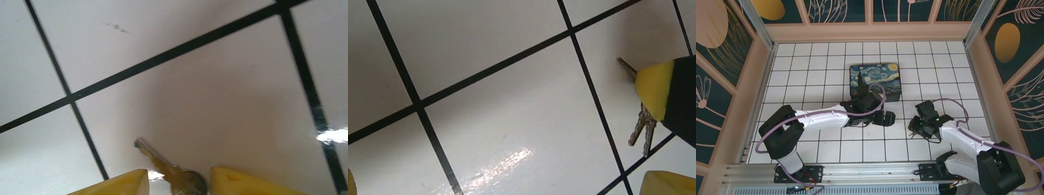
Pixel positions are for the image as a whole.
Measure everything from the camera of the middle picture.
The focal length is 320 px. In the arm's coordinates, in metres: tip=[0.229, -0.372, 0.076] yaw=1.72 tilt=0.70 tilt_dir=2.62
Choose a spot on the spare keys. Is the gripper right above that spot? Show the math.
Spare keys: pixel (640, 127)
Going straight down, the gripper lands at: (432, 148)
Gap right in the picture ≈ 0.140 m
Gap up in the picture ≈ 0.003 m
Picture right, in the arm's axes = (cos(yaw), sin(yaw)) = (cos(1.72), sin(1.72)) = (-0.149, 0.989)
Picture up, in the arm's axes = (-sin(yaw), cos(yaw)) = (-0.989, -0.149)
Move = gap right × picture right + gap up × picture up = 0.140 × (-0.149, 0.989) + 0.003 × (-0.989, -0.149) = (-0.024, 0.138) m
Target = tip + move = (0.229, -0.372) + (-0.024, 0.138) = (0.205, -0.234) m
Distance to move = √((-0.024)² + 0.138²) = 0.140 m
Lined up (within 0.02 m)? 0.140 ≥ 0.02, so no
